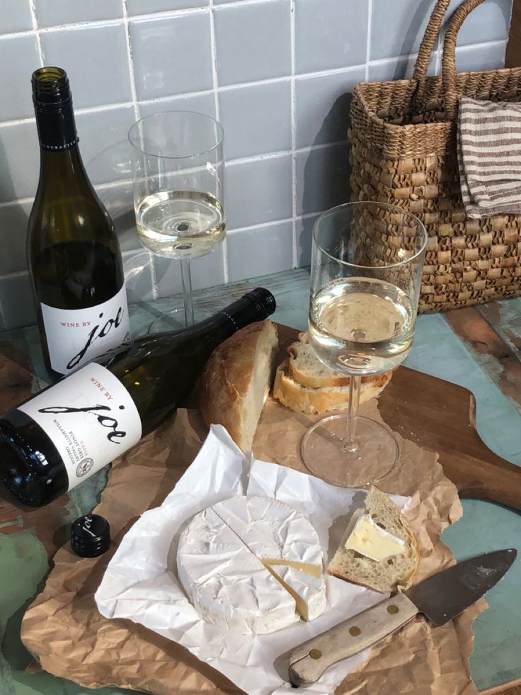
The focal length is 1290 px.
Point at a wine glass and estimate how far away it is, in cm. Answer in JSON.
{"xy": [360, 327], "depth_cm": 96.0}
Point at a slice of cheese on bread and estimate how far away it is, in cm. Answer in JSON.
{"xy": [362, 552], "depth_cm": 94.0}
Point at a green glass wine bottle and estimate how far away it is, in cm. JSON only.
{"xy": [71, 241], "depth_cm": 108.7}
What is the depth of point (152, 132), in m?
1.10
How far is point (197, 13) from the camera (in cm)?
107.0
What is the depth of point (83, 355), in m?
1.06
